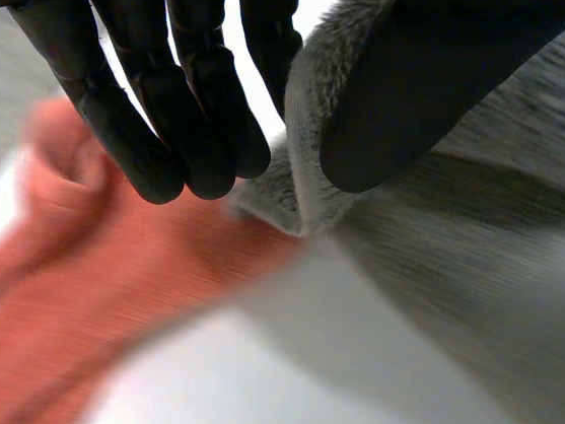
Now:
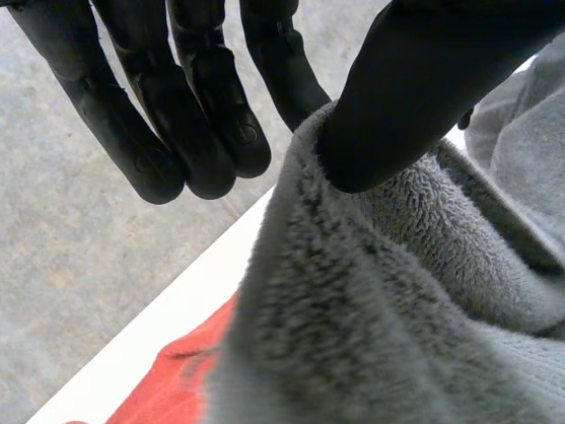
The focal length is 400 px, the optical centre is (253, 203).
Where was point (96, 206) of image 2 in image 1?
out of view
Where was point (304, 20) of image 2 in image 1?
out of view
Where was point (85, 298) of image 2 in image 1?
out of view
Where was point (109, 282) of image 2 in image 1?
out of view
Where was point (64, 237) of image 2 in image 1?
out of view
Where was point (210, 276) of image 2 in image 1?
hidden
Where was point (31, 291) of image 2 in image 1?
out of view
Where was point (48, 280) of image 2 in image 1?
out of view
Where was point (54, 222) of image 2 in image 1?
out of view
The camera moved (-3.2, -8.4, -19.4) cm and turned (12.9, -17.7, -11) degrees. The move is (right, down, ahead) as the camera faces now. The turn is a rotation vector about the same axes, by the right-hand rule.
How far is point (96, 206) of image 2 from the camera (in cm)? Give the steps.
In image 1: out of view, so can't triangulate
Estimated depth ≈ 69.4 cm
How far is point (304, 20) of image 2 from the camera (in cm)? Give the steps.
In image 1: out of view, so can't triangulate
Estimated depth ≈ 81.9 cm
